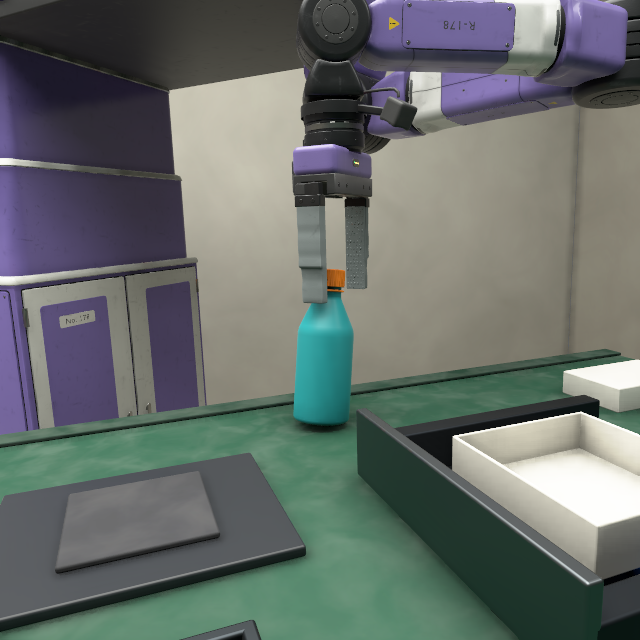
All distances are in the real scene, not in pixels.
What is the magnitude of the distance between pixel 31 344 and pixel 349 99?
70.6 centimetres

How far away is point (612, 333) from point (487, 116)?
6.080 feet

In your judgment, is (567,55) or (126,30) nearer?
(567,55)

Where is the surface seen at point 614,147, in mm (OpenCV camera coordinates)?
(1180, -691, 2175)

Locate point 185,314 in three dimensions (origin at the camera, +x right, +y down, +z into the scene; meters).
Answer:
(-0.323, -0.013, 1.305)

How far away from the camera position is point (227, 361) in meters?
1.957

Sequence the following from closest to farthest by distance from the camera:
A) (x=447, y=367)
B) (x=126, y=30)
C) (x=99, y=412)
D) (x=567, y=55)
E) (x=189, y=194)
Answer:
(x=567, y=55) → (x=126, y=30) → (x=99, y=412) → (x=189, y=194) → (x=447, y=367)

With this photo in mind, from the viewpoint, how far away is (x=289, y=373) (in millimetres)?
2046

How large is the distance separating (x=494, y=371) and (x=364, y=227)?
27.7cm

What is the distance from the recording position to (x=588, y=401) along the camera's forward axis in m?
0.512

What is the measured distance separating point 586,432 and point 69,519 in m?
0.412

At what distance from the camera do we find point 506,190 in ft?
7.392

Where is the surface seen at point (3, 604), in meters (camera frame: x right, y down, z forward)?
(-0.177, 0.159, 0.303)

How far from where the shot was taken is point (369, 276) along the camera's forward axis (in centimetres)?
209.8

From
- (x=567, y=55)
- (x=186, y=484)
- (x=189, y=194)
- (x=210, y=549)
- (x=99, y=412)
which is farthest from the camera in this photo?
(x=189, y=194)

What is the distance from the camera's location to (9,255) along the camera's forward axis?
0.920 meters

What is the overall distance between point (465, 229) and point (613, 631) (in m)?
2.094

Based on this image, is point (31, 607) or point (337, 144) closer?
point (31, 607)

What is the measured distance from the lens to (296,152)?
1.769 ft

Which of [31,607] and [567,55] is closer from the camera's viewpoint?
[31,607]

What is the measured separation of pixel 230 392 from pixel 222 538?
1643mm

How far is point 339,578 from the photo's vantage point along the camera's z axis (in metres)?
0.328

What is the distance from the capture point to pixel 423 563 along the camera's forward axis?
13.39 inches
